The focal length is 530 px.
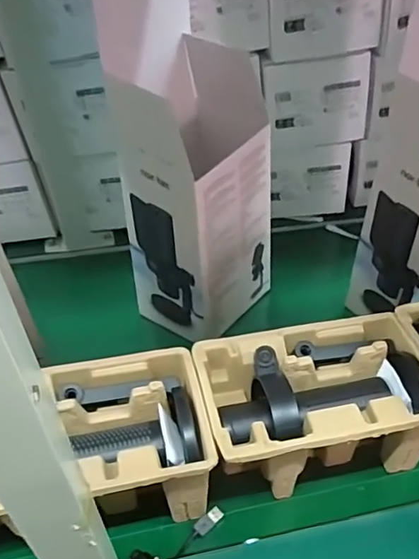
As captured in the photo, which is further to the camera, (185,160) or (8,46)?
(8,46)

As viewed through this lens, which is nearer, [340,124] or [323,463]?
[323,463]

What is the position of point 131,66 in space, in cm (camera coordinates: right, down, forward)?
(-7.0, -19.6, 56.9)

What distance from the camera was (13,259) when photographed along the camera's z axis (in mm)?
799

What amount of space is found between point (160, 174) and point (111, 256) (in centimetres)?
32.5

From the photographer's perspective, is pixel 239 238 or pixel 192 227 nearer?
pixel 192 227

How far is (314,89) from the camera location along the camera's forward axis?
766 mm

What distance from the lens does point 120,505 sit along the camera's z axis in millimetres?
485

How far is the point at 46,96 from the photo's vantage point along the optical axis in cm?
72.7

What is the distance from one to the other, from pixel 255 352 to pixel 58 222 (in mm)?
424

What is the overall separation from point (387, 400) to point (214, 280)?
0.245 m

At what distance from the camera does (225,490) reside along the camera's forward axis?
50.7cm

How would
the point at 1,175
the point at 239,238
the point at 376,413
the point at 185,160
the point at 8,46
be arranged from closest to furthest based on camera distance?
the point at 376,413
the point at 185,160
the point at 239,238
the point at 8,46
the point at 1,175

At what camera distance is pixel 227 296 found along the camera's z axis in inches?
25.90

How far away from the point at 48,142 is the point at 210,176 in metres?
0.295

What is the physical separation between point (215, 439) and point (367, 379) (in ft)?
0.597

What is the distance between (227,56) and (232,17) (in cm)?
13.8

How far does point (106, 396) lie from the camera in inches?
19.88

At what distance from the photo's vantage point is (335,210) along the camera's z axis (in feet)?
2.881

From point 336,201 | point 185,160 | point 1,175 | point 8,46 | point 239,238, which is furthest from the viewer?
point 336,201

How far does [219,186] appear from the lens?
0.565 m

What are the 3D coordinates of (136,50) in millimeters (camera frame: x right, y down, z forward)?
(-66, -211, 571)

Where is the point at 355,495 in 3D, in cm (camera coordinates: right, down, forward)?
(15.3, 22.4, 50.6)
